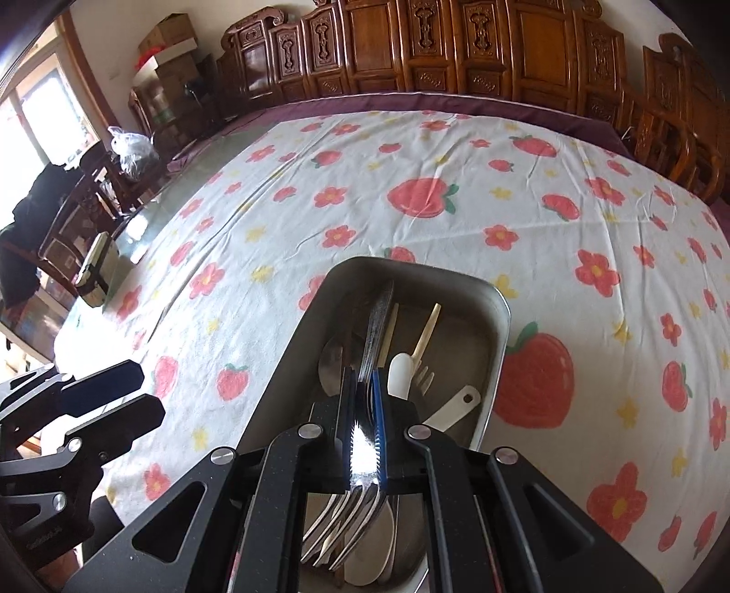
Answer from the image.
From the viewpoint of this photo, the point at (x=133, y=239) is forty-six centimetres away.
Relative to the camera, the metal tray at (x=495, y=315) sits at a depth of seventeen centimetres.
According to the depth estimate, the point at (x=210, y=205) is forty-one centimetres from the camera.
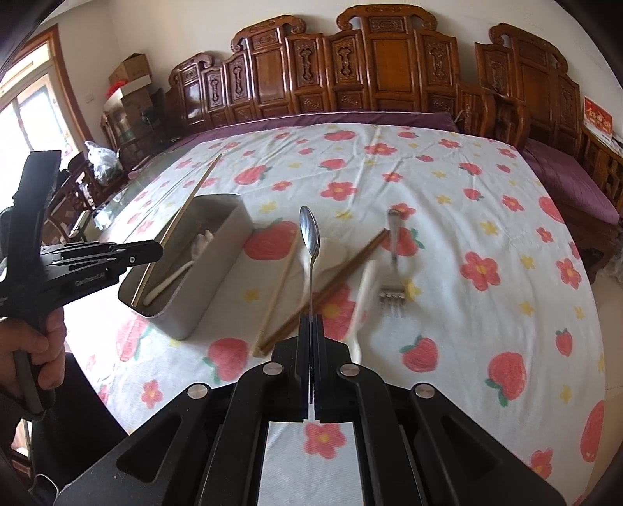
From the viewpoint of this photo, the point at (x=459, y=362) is seventeen centimetres away.
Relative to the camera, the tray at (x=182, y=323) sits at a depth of twenty-three centimetres.
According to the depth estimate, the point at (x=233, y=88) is one hundred twenty-one centimetres from the camera.
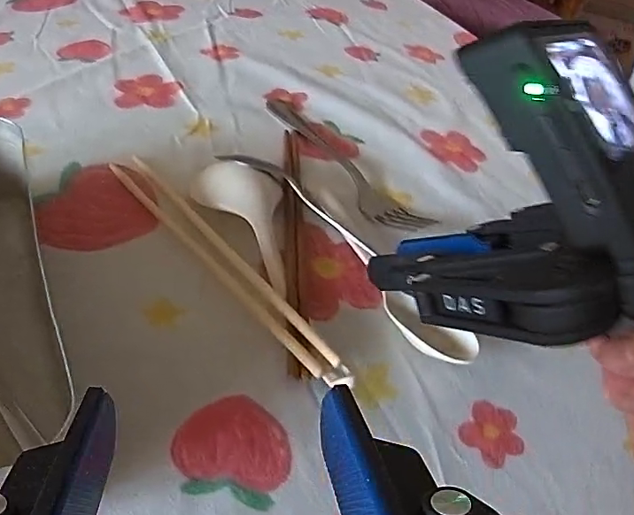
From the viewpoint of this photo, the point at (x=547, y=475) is twenty-three centimetres away.
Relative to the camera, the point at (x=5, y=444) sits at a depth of nineteen centimetres.
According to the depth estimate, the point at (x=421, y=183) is thirty-seven centimetres from the camera.
